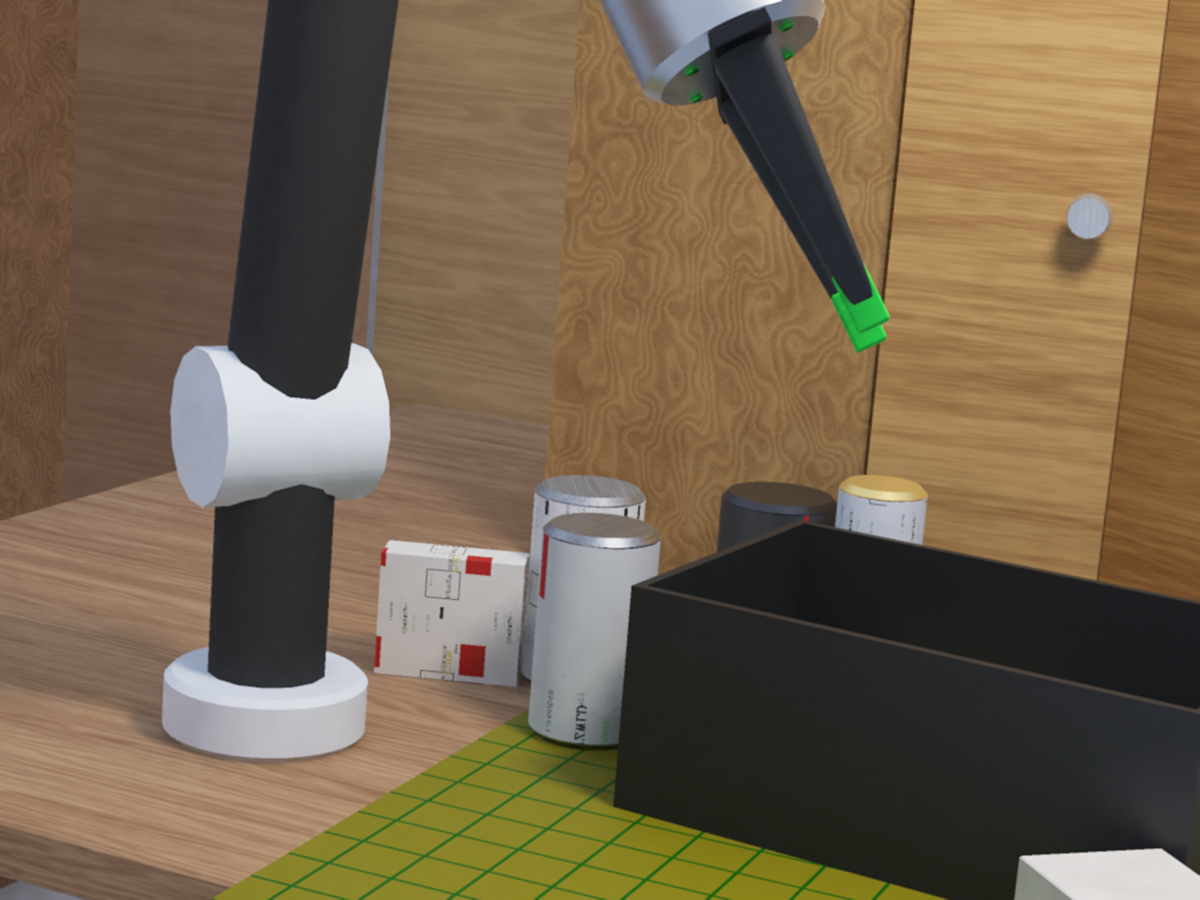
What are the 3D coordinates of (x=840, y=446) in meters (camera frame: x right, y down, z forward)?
(0.153, -0.002, 1.567)

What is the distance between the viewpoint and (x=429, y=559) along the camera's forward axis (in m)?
1.458

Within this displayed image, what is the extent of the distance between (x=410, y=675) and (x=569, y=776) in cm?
18.3

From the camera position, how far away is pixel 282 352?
4.185 feet

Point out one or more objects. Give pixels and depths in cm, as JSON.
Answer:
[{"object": "can", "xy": [586, 625], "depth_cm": 134.9}]

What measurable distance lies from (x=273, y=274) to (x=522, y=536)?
0.601m

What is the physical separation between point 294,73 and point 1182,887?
1.890 ft

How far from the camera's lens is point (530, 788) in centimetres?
130.1

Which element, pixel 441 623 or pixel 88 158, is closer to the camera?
pixel 441 623

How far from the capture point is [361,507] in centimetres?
188.1

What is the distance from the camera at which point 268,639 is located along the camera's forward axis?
131.6cm

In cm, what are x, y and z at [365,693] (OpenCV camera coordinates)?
(-12.9, 13.4, 135.1)

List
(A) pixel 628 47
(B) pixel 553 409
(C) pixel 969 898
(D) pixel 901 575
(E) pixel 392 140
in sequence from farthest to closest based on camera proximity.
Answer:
(E) pixel 392 140, (B) pixel 553 409, (D) pixel 901 575, (C) pixel 969 898, (A) pixel 628 47

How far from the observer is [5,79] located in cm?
247.4

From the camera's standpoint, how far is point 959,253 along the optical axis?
150.6 centimetres

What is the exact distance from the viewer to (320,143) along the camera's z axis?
123.5 centimetres

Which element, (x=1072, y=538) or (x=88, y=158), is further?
(x=88, y=158)

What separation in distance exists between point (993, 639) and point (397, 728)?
33.7 cm
